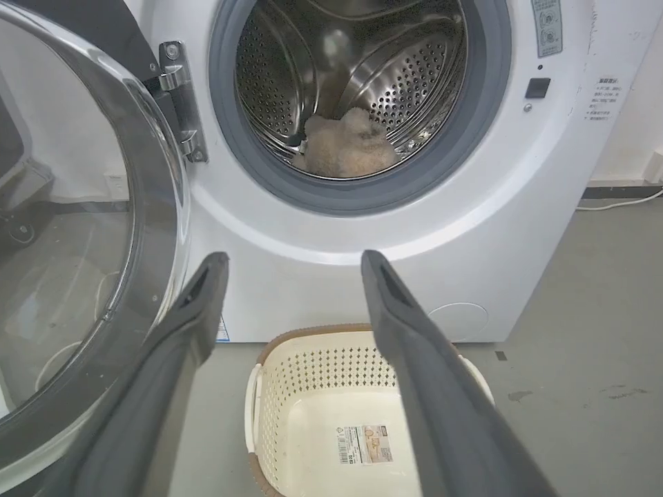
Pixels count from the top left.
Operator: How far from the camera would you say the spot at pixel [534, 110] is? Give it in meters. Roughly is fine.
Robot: 0.41 m
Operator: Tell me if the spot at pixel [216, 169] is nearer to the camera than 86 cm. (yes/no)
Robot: yes
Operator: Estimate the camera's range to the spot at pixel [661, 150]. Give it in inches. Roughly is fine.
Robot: 40 in
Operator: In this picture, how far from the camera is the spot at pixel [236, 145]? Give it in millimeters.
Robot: 419 mm
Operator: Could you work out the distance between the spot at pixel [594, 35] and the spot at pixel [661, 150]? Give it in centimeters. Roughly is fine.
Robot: 99 cm
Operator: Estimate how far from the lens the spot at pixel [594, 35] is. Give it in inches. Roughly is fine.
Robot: 14 in
